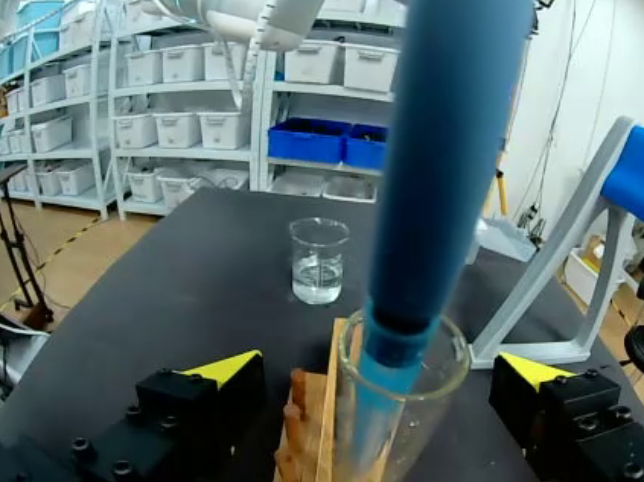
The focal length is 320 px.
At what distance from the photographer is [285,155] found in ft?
5.630

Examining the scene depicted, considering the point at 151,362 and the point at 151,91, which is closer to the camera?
the point at 151,362

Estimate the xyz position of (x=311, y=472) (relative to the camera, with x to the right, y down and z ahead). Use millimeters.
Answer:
(-15, 160, 182)

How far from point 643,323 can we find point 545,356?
7.225 ft

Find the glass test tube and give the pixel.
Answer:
(390,412)

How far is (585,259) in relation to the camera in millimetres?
1593

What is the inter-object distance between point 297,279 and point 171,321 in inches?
6.09

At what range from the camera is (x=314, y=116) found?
2.161 metres

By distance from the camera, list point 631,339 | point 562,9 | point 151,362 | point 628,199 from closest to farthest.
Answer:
1. point 628,199
2. point 151,362
3. point 631,339
4. point 562,9

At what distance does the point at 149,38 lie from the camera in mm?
1859

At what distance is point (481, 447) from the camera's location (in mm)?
200

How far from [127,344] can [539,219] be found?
2.775 m

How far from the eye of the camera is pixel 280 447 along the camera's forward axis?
7.75 inches

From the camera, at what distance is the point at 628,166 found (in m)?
0.152

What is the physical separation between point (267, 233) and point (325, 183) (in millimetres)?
1572

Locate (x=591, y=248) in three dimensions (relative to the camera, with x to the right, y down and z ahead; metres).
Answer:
(1.726, 0.046, 1.541)

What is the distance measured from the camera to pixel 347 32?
5.709 feet

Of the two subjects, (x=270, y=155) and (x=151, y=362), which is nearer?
(x=151, y=362)
